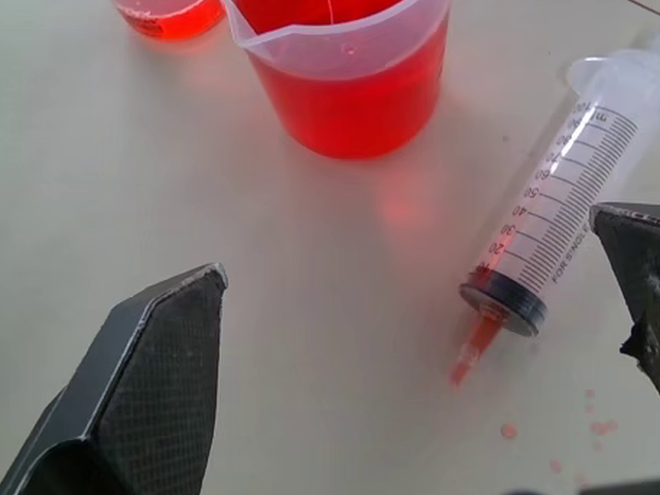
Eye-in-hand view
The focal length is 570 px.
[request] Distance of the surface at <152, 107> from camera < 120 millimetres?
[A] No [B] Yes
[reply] [A]
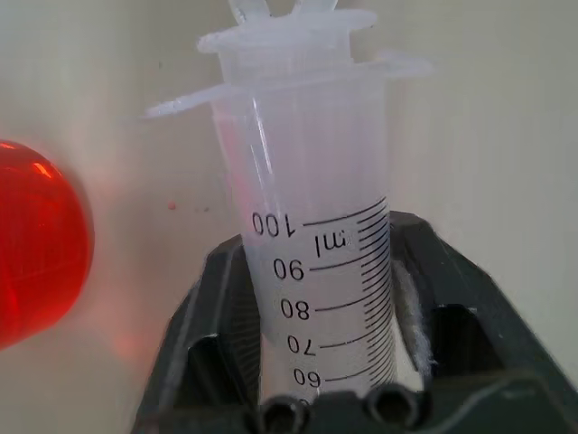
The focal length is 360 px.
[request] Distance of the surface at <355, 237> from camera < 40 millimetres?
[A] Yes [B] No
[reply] [B]
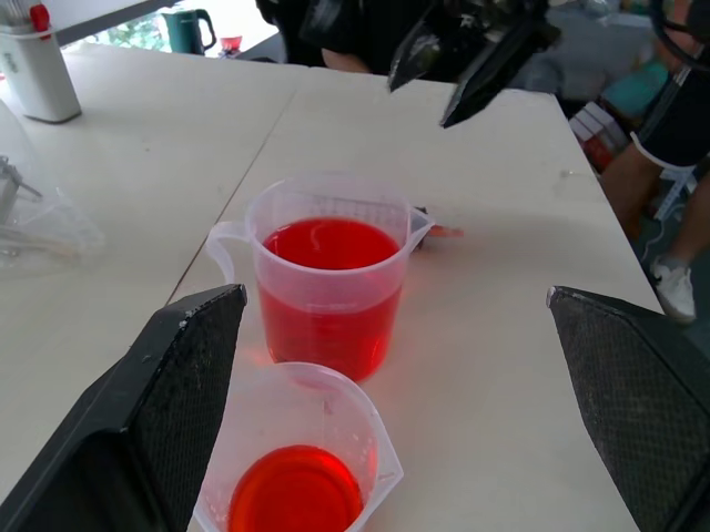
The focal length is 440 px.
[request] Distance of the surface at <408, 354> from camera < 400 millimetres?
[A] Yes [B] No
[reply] [A]
